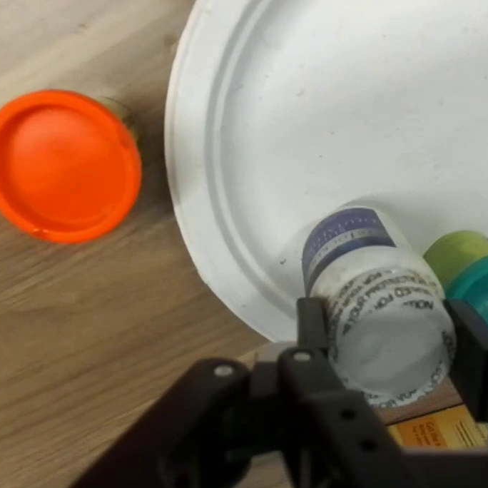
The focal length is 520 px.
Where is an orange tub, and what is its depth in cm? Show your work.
Location: (59, 165)
Edges: (7, 218), (113, 112)
Span in the image = sqrt((113 - 7)^2 + (218 - 112)^2) = 150 px
Real span ≈ 5.2 cm
Depth = focal length * real span / span in the image = 520 * 5.2 / 150 = 18.0 cm
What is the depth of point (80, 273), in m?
0.25
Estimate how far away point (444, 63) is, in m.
0.22
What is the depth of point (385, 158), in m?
0.23
